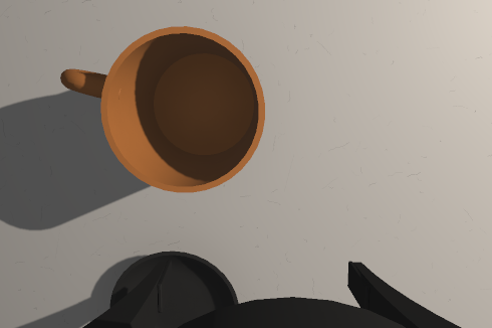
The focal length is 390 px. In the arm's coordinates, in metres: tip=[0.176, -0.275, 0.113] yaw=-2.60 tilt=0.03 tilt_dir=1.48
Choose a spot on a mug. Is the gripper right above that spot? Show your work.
Mug: pixel (179, 108)
Where the gripper would land: (253, 197)
Gap right in the picture ~ -0.053 m
Gap up in the picture ~ 0.065 m
Picture right, in the arm's axes = (cos(yaw), sin(yaw)) = (cos(-2.60), sin(-2.60)) = (-0.857, -0.516)
Picture up, in the arm's axes = (-sin(yaw), cos(yaw)) = (0.516, -0.857)
Move = gap right * picture right + gap up * picture up = -0.053 * (-0.857, -0.516) + 0.065 * (0.516, -0.857) = (0.079, -0.028) m
Goal = tip + move = (0.176, -0.275) + (0.079, -0.028) = (0.255, -0.303) m
Length of the move = sqrt(0.079**2 + (-0.028)**2) = 0.084 m
Lined up (within 0.02 m)? 0.084 >= 0.02, so no
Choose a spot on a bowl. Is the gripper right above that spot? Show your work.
Bowl: pixel (187, 291)
Where the gripper would land: (253, 197)
Gap right in the picture ~ -0.050 m
Gap up in the picture ~ -0.074 m
Picture right, in the arm's axes = (cos(yaw), sin(yaw)) = (cos(-2.60), sin(-2.60)) = (-0.857, -0.516)
Picture up, in the arm's axes = (-sin(yaw), cos(yaw)) = (0.516, -0.857)
Move = gap right * picture right + gap up * picture up = -0.050 * (-0.857, -0.516) + (-0.074) * (0.516, -0.857) = (0.005, 0.089) m
Goal = tip + move = (0.176, -0.275) + (0.005, 0.089) = (0.181, -0.186) m
Length of the move = sqrt(0.005**2 + 0.089**2) = 0.089 m
Lined up (within 0.02 m)? 0.089 >= 0.02, so no
